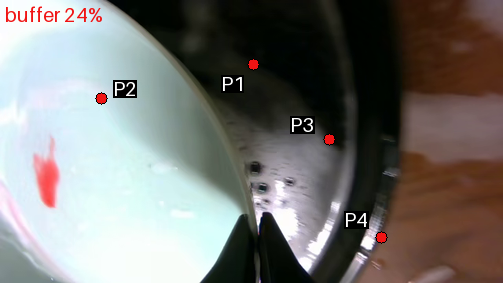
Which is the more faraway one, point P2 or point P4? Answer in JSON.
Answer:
{"result": "point P4"}
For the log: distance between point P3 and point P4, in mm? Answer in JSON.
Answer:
{"result_mm": 68}
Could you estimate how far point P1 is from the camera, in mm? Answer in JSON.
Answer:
{"result_mm": 124}
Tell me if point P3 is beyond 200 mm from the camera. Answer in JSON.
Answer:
{"result": false}
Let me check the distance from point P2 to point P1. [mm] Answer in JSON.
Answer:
{"result_mm": 70}
